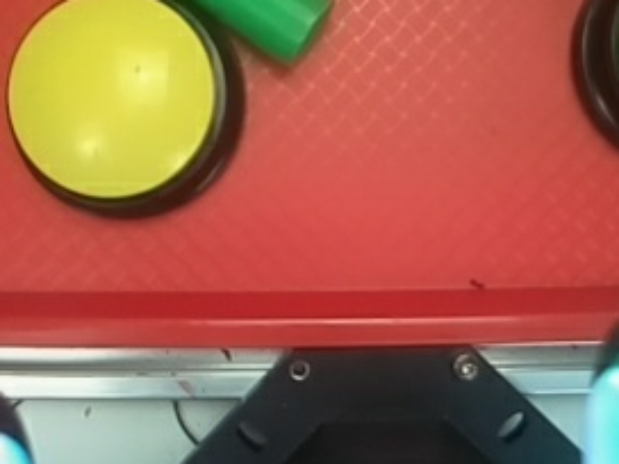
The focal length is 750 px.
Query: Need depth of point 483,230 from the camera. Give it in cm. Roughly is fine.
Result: The range from the camera to point 483,230 is 29 cm.
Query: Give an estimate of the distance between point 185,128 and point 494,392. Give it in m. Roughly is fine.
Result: The distance from point 185,128 to point 494,392 is 0.14 m.
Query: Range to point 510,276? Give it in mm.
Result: Point 510,276 has a depth from the camera of 288 mm.
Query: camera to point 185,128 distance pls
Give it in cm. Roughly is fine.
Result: Point 185,128 has a depth from the camera of 25 cm.
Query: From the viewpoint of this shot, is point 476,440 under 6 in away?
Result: No
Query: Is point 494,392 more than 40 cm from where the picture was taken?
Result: No
